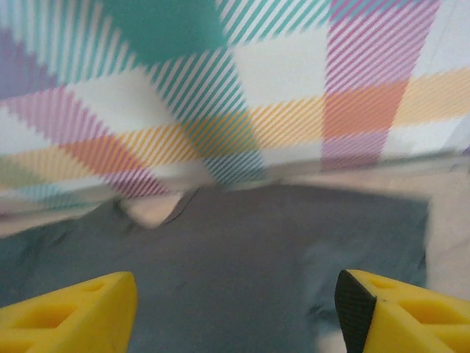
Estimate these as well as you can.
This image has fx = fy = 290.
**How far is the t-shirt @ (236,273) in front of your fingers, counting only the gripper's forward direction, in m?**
0.241 m from the fingertips.

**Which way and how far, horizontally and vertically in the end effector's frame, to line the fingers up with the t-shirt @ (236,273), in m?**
You'd move 0.004 m right and 0.233 m down.

